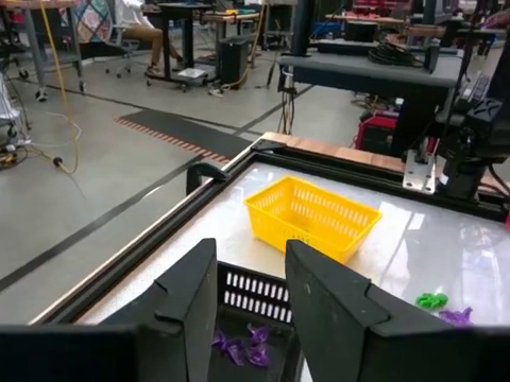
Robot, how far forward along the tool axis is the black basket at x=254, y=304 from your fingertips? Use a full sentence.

Projected onto the approach axis, the distance from the fingertips to the black basket at x=254, y=304 comes to 21 cm.

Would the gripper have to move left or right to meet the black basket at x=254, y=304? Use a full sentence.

Measured against the claw, the black basket at x=254, y=304 lies right.

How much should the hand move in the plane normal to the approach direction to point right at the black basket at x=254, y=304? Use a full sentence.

The alignment correction needed for the black basket at x=254, y=304 in the gripper's own frame is 2 cm right and 18 cm down.

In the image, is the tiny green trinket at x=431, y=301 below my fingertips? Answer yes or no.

Yes.

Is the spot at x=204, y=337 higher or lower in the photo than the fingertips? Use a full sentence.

In the photo, the spot at x=204, y=337 appears lower than the fingertips.

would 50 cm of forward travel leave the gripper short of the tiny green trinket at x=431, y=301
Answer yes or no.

No

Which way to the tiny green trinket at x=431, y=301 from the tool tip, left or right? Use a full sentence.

Measured against the claw, the tiny green trinket at x=431, y=301 lies right.

